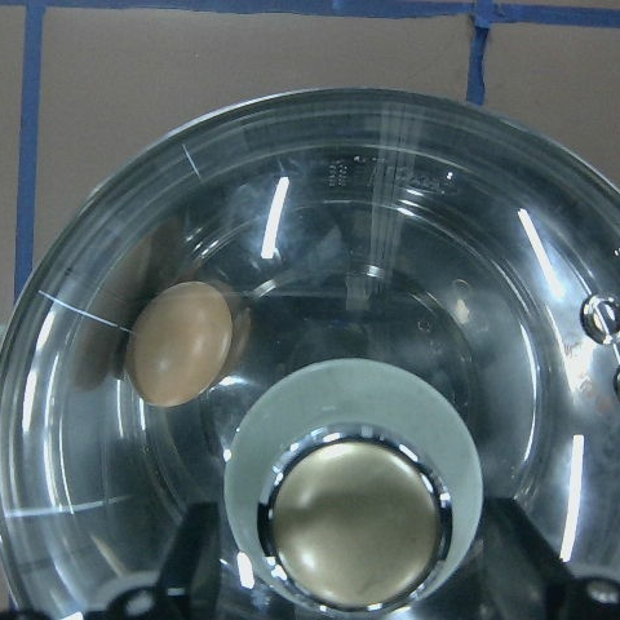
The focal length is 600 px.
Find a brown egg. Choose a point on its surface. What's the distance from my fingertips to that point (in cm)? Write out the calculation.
Where the fingertips would meet: at (349, 526), depth ≈ 16.0 cm
Brown egg: at (180, 339), depth ≈ 25.8 cm
Ahead = object depth - fingertip depth = 25.8 - 16.0 = 9.8 cm
Right of the fingertips ≈ -6.5 cm
Down from the fingertips ≈ -4.5 cm
Distance = √(ahead² + right² + down²) = √(9.8² + (-6.5)² + (-4.5)²) = 12.6 cm
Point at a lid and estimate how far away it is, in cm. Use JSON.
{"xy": [412, 235], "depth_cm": 26.7}
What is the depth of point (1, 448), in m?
0.204
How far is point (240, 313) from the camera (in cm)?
28.5
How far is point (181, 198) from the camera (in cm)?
21.1
